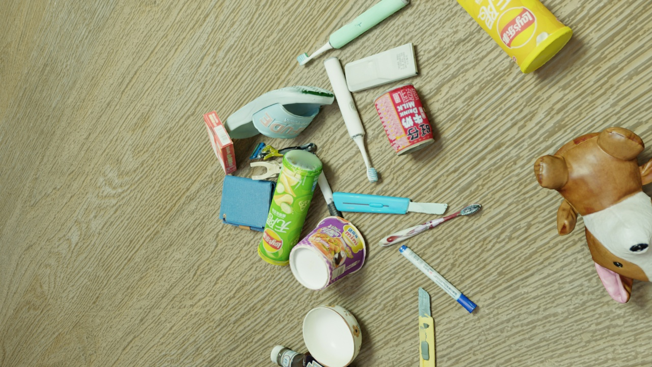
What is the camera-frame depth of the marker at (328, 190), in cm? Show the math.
Opposite edges: (321, 170), (341, 217)
Actual size across the line of sight ≈ 9.2 cm
Size in the image = √((341 - 321)² + (217 - 170)²) = 51 px
Focal length ≈ 470 px
Distance = focal length × actual size / size in the image = 470 × 9.2 / 51 = 84.8 cm
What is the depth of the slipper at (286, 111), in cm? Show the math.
Opposite edges: (225, 126), (334, 96)
Actual size across the line of sight ≈ 20.3 cm
Size in the image = √((334 - 225)² + (126 - 96)²) = 113 px
Distance = focal length × actual size / size in the image = 470 × 20.3 / 113 = 84.4 cm
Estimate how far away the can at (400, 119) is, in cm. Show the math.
Opposite edges: (392, 88), (417, 150)
Actual size across the line of sight ≈ 10.1 cm
Size in the image = √((417 - 392)² + (150 - 88)²) = 67 px
Distance = focal length × actual size / size in the image = 470 × 10.1 / 67 = 70.9 cm
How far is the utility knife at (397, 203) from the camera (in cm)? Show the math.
Opposite edges: (333, 201), (446, 209)
Actual size across the line of sight ≈ 18.7 cm
Size in the image = √((446 - 333)² + (209 - 201)²) = 113 px
Distance = focal length × actual size / size in the image = 470 × 18.7 / 113 = 77.8 cm
